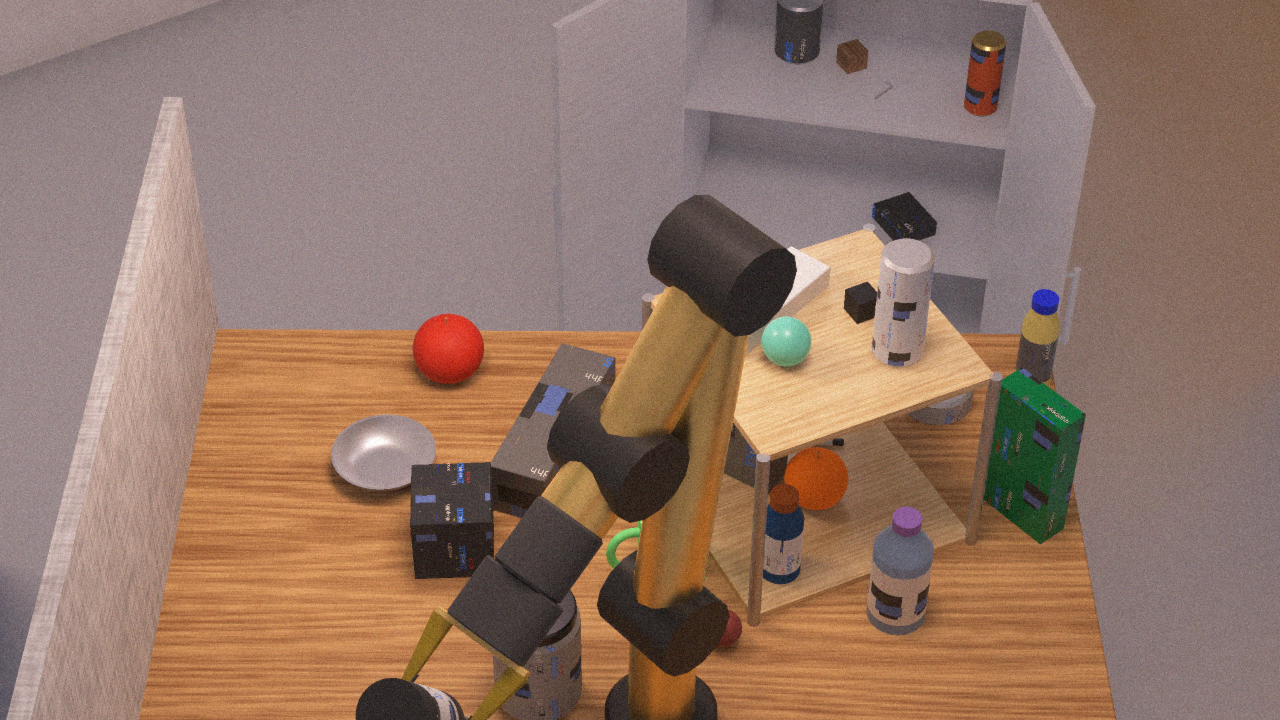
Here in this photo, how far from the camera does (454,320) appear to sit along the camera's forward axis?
266.0 centimetres

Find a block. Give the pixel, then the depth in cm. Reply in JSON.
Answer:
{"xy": [860, 302], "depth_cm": 238.5}

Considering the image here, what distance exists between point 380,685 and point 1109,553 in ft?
6.73

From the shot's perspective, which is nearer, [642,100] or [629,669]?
[629,669]

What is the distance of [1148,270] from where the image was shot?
13.856 feet

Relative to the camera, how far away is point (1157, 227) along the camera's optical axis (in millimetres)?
4312

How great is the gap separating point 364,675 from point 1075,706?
72.9cm

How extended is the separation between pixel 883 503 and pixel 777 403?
0.29 m

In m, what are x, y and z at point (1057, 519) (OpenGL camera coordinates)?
(0.453, -0.173, -2.505)

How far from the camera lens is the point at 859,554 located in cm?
248.9

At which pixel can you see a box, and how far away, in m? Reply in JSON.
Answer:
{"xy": [451, 518], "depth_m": 2.420}

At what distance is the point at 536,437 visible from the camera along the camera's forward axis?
8.297 feet

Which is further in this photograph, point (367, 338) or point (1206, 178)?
point (1206, 178)

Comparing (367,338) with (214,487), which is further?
(367,338)

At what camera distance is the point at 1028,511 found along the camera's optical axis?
2502mm

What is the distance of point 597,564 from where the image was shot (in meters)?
2.49

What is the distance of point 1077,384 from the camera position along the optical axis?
4.00 metres

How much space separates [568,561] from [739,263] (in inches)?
12.21

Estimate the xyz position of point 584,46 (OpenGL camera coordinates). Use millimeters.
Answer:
(-82, 466, -3428)
